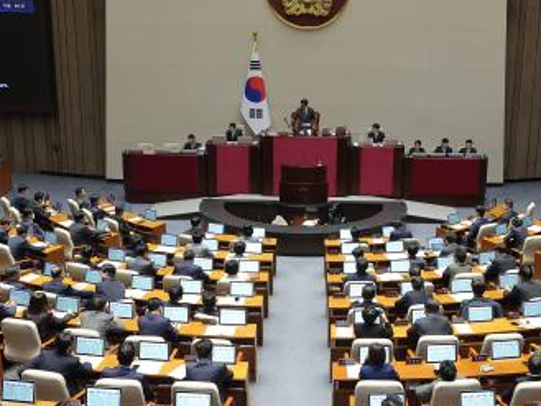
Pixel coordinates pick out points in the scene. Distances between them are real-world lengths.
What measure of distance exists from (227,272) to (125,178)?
8.43 m

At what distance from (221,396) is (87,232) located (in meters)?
6.93

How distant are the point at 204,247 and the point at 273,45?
9.07m

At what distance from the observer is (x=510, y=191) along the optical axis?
21.9m

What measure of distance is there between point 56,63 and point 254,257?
11.3m

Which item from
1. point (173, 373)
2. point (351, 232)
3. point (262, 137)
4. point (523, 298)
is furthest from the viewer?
point (262, 137)

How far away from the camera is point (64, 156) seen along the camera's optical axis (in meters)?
23.3

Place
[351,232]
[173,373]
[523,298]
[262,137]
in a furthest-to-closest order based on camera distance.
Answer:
[262,137]
[351,232]
[523,298]
[173,373]

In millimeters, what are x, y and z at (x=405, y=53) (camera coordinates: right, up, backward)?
(3526, 3906, -21618)

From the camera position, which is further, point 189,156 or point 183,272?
point 189,156

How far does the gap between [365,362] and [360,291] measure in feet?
10.5

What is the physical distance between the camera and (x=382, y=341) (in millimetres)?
9025

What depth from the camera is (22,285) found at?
466 inches

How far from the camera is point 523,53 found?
22.0 meters

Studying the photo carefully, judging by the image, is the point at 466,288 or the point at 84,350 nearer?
the point at 84,350

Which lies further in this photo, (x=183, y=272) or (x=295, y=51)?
(x=295, y=51)

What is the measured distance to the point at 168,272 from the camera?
501 inches

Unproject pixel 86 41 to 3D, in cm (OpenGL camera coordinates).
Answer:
(-487, 427, -2244)

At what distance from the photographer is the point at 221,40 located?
21647mm

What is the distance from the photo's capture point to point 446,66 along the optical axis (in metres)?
21.6

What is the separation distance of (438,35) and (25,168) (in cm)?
1191

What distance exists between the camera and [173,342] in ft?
32.1

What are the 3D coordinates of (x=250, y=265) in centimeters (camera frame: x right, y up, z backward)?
(-31, -98, -1296)
